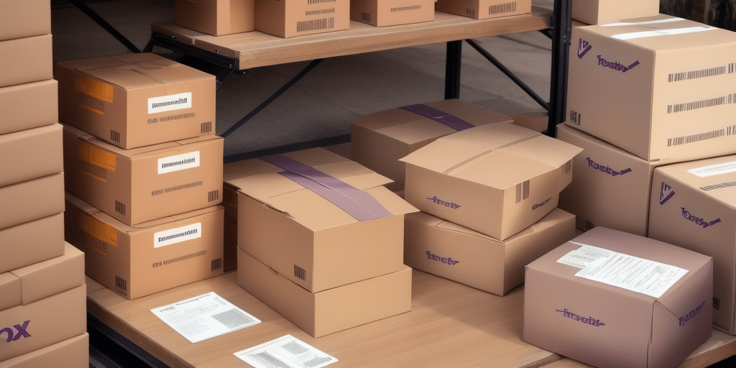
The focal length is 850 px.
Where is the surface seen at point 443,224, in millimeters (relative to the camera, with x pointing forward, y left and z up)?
(2693, -239, -128)

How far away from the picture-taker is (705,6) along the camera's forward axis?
5.82 meters

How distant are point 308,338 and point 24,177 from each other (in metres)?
0.86

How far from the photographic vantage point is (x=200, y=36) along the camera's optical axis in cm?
274

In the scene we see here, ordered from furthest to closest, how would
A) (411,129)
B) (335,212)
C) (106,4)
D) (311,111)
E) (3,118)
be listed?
(106,4) > (311,111) > (411,129) > (335,212) > (3,118)

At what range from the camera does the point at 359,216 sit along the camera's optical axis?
94.0 inches

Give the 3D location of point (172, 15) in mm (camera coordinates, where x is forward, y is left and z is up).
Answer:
(9609, 2204, 1897)

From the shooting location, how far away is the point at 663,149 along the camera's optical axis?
257 cm

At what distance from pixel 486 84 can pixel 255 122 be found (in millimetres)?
2177

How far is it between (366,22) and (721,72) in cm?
117

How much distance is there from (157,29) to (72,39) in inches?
245

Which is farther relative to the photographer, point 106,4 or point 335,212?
point 106,4

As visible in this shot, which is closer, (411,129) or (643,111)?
(643,111)

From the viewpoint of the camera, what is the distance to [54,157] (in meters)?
2.17

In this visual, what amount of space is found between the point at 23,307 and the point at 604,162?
179 centimetres

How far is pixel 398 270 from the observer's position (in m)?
2.51

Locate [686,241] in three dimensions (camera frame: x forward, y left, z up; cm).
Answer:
(251, -94, -17)

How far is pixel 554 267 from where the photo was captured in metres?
2.27

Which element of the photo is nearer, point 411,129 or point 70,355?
point 70,355

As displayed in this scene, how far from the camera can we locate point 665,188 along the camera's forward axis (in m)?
2.54

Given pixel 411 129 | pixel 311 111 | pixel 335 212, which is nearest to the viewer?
pixel 335 212

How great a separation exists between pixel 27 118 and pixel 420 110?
1.74 m

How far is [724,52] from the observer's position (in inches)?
101
